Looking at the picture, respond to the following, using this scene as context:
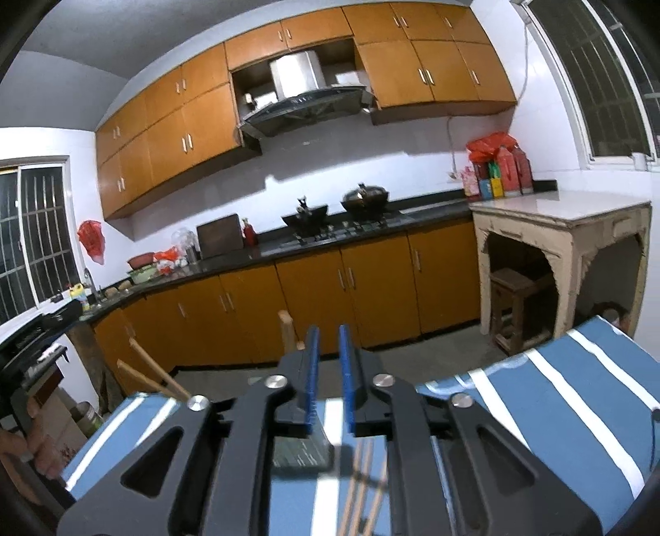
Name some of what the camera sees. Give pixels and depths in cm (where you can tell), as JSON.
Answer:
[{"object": "holder", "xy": [303, 454], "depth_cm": 26.1}, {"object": "pale side table", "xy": [561, 215]}]

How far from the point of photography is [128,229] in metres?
2.048

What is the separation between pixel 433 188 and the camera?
70.60 inches

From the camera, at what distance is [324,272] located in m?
1.438

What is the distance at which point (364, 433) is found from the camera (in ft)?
0.213

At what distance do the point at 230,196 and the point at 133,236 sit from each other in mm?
1312

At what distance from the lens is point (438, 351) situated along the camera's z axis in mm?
1374

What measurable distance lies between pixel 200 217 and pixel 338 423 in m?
2.108

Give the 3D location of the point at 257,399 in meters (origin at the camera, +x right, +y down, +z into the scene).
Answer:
(-0.021, 0.039, 0.065)

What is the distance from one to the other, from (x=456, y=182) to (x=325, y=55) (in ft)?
4.658

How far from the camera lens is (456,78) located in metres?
1.223

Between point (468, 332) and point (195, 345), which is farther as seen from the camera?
point (195, 345)

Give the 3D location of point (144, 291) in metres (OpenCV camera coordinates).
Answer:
(-1.435, 0.184, 1.583)

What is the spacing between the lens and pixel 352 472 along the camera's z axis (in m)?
0.264

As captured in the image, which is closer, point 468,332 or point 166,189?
point 468,332

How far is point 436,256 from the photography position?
4.463 ft

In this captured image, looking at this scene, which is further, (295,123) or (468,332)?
(295,123)

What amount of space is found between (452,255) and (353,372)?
4.759ft
